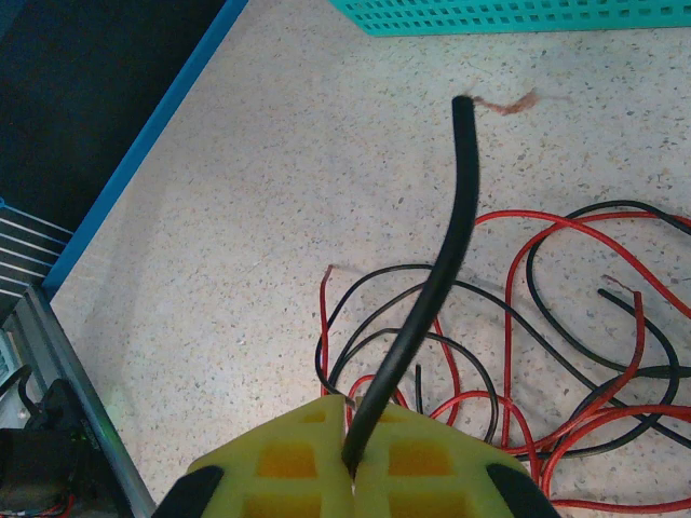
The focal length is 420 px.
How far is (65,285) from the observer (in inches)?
21.19

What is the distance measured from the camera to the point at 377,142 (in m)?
0.34

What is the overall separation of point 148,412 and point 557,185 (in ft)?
1.21

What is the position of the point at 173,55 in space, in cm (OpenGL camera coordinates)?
(-24.9, 29.8, -60.0)

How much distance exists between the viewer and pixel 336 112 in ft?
1.26

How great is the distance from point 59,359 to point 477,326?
47.1 cm

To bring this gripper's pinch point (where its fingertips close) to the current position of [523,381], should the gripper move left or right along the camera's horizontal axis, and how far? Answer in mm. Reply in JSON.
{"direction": "right", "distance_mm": 92}

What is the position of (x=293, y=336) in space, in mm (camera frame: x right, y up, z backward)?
(-40, -54, -315)

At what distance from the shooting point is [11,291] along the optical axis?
58.0cm

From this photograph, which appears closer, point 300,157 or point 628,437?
point 628,437

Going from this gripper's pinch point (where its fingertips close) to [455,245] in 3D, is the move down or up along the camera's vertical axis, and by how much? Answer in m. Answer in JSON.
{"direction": "up", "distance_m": 0.037}

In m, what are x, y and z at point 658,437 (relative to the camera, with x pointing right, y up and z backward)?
(0.139, -0.078, -0.187)

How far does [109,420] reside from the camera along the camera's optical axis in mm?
399

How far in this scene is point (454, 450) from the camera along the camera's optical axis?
0.223 feet

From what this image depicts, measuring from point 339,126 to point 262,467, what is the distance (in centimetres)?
34.2

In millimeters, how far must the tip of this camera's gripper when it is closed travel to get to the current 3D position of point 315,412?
14

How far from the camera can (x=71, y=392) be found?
43.2 cm

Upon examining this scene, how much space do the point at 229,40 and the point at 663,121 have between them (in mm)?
503

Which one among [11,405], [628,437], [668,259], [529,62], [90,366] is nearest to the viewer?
[628,437]

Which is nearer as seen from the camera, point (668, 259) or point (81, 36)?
point (668, 259)

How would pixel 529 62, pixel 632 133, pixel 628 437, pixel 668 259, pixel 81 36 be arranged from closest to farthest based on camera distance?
pixel 628 437 < pixel 668 259 < pixel 632 133 < pixel 529 62 < pixel 81 36

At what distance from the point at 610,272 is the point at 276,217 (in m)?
0.26

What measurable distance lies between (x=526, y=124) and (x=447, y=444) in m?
0.26

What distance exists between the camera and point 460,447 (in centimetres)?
6.9

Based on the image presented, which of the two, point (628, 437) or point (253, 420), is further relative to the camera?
point (253, 420)

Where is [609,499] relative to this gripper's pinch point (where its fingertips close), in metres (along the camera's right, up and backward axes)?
(0.117, -0.072, -0.095)

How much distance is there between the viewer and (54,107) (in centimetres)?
52.9
